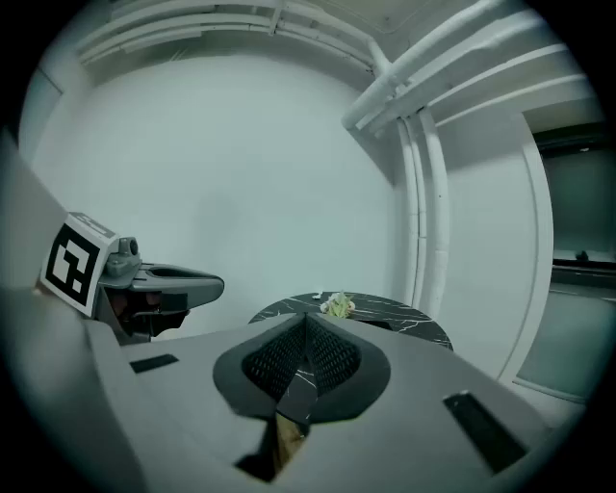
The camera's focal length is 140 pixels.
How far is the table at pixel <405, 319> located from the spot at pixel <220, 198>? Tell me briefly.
Roughly 41.9 inches.
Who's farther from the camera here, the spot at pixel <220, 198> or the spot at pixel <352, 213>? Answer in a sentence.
It's the spot at pixel <352, 213>.
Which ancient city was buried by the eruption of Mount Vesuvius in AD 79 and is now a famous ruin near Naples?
Pompeii
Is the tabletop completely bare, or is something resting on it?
Something is resting on it
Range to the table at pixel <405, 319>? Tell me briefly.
Close to 20.7 inches.
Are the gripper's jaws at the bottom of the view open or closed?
The gripper's jaws look closed, with their tips meeting.
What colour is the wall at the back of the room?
The wall at the back of the room is white.
